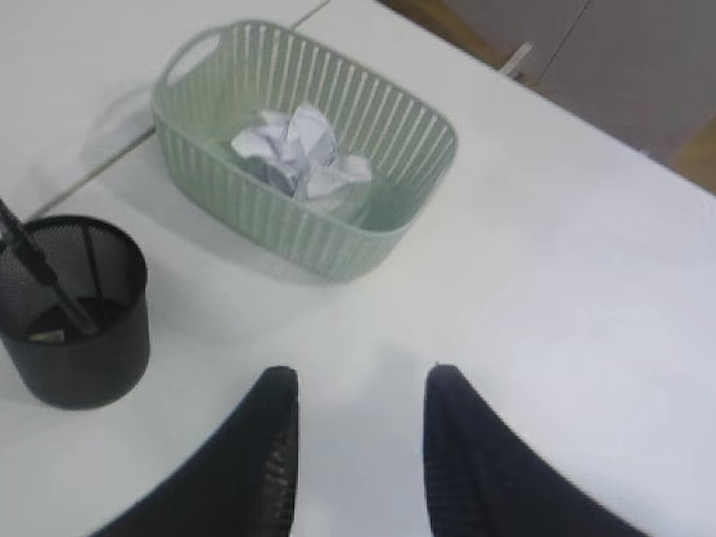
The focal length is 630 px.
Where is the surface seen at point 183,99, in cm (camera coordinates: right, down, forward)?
(-13.0, -12.6, 46.8)

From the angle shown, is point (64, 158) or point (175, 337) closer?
point (175, 337)

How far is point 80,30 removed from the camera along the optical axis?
568 millimetres

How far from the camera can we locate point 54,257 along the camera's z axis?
364 mm

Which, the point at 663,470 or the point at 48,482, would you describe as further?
the point at 663,470

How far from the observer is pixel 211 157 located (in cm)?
41.0

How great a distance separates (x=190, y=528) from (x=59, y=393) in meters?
0.34

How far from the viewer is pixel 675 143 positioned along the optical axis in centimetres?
166.5

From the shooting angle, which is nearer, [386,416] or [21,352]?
[21,352]

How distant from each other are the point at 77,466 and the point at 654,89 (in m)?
1.66

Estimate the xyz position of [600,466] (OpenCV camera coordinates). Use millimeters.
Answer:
(174, 142, 464)

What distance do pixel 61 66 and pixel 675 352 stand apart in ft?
1.89

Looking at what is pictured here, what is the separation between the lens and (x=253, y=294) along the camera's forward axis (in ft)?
1.53

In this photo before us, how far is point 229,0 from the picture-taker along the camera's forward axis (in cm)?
64.8

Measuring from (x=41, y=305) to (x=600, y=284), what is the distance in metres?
0.44

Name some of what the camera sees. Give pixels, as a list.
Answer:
- pen holder (63,310)

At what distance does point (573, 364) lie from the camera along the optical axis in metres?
0.51

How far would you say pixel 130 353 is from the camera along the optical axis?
0.37 m
